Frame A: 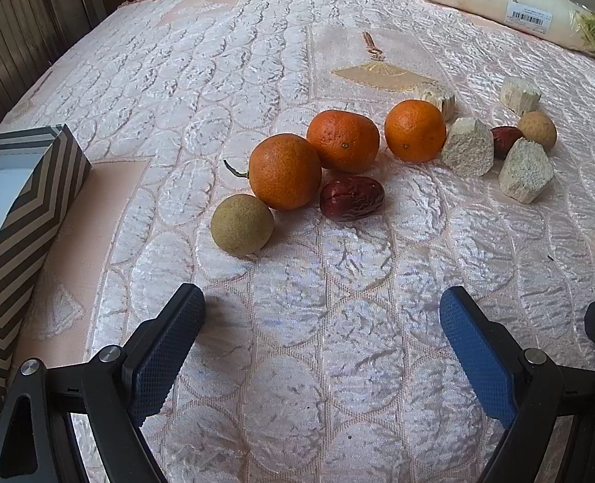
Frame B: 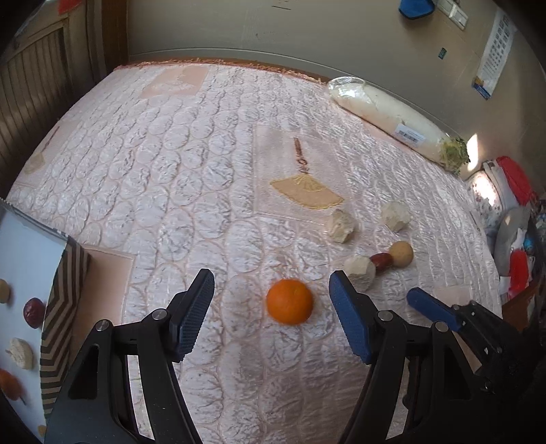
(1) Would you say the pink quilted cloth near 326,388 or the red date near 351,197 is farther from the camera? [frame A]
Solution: red date
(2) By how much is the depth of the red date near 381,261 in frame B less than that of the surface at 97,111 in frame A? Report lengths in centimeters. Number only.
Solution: 4.3
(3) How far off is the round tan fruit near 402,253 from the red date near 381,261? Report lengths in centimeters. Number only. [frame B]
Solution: 2.8
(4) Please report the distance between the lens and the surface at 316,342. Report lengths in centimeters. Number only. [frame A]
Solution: 11.3
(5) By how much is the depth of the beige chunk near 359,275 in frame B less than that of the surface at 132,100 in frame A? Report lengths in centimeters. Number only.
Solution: 6.2
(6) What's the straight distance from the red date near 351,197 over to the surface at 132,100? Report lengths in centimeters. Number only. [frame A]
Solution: 19.4
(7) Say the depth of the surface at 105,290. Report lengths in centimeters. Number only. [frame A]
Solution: 12.7
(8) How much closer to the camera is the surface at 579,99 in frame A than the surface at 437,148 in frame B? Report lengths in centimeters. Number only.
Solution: 9.4
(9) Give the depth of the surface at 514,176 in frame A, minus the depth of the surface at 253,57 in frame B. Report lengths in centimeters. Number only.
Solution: -35.4
